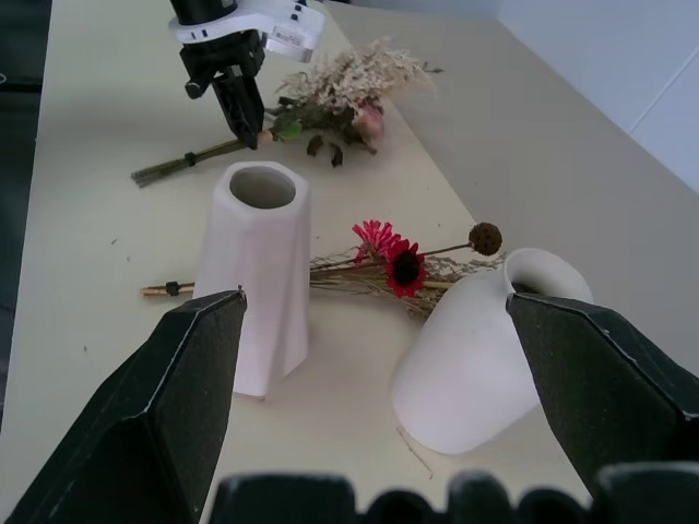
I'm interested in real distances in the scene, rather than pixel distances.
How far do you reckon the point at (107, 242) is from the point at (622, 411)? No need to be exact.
I'd say 339 mm.
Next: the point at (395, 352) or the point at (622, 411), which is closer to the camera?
The point at (622, 411) is closer to the camera.
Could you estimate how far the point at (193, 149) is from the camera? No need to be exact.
Maybe 410 mm.
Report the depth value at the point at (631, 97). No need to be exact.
664 mm or so.
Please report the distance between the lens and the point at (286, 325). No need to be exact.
Its depth is about 235 mm.
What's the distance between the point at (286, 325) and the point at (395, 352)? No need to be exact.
roughly 113 mm
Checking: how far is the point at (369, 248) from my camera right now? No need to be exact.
The point at (369, 248) sits about 332 mm away.
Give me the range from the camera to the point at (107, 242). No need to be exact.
321 mm from the camera.
